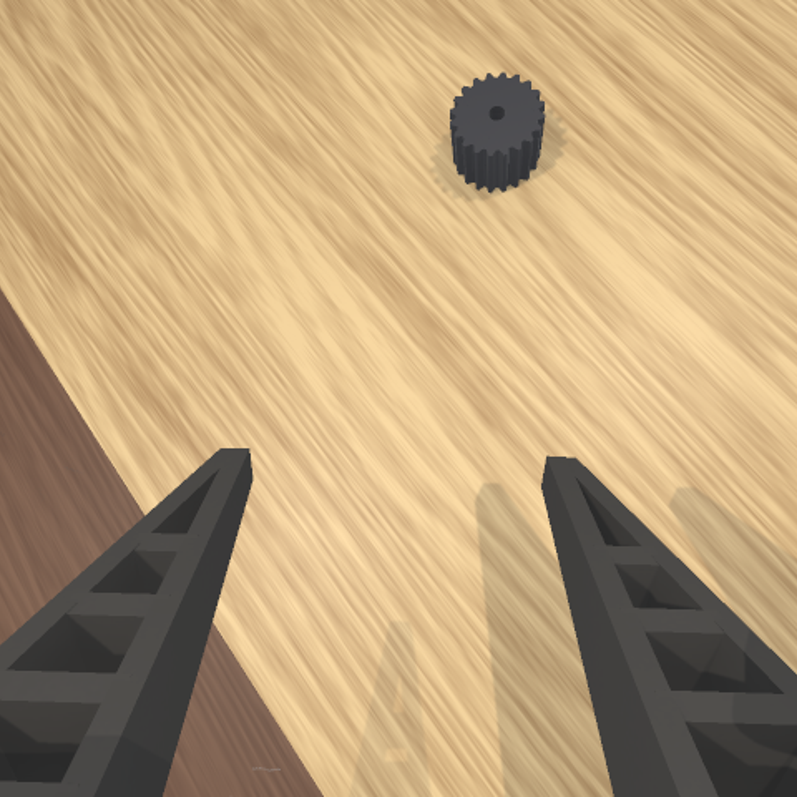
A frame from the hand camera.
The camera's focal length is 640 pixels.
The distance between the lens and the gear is twenty-one centimetres.
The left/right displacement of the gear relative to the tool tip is three centimetres right.
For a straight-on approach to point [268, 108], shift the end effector five centimetres left and four centimetres up.
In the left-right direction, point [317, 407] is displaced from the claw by three centimetres left.
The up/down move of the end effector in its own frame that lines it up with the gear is three centimetres up.
